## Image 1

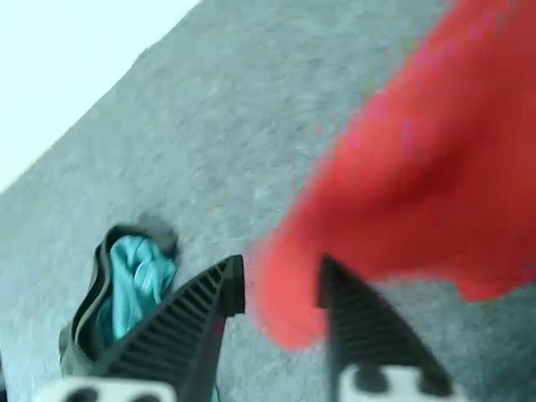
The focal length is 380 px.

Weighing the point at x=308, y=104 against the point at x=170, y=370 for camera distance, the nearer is the point at x=170, y=370.
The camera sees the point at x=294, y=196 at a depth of 31.7 cm.
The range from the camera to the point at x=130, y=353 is 8.6 cm.
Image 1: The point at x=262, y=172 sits 33.0 cm from the camera.
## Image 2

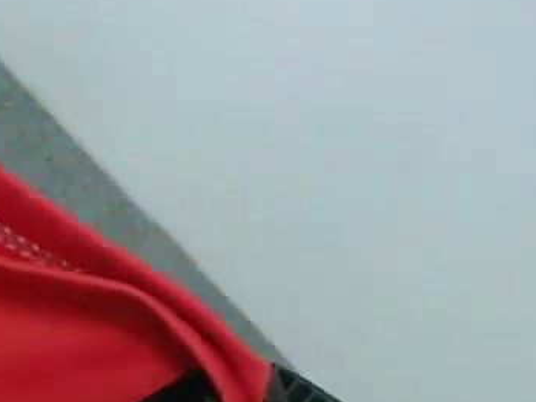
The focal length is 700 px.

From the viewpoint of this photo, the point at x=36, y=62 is 50.2 cm away.
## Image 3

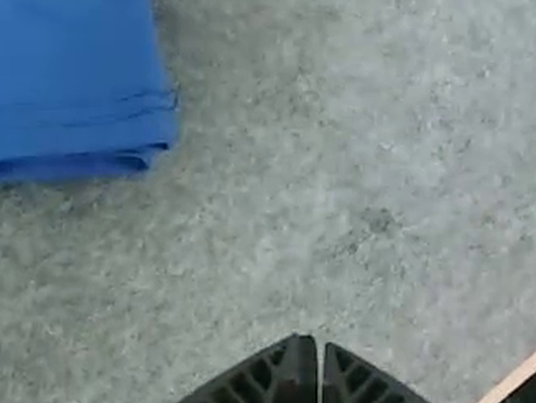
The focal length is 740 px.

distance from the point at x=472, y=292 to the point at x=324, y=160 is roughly 9.7 cm
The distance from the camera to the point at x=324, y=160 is 33.8 cm.
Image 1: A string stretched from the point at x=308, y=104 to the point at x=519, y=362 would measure 23.9 cm.
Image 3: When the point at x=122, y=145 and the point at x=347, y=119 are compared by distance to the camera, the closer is the point at x=122, y=145.
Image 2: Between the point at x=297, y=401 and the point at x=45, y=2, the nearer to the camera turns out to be the point at x=297, y=401.
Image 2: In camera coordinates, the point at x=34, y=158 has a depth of 48.9 cm.
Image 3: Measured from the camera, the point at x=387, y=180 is 34.6 cm away.
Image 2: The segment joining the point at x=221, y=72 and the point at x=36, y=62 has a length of 13.9 cm.
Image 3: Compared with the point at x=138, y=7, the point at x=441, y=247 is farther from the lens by 6.6 cm.
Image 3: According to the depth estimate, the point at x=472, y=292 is 35.2 cm from the camera.
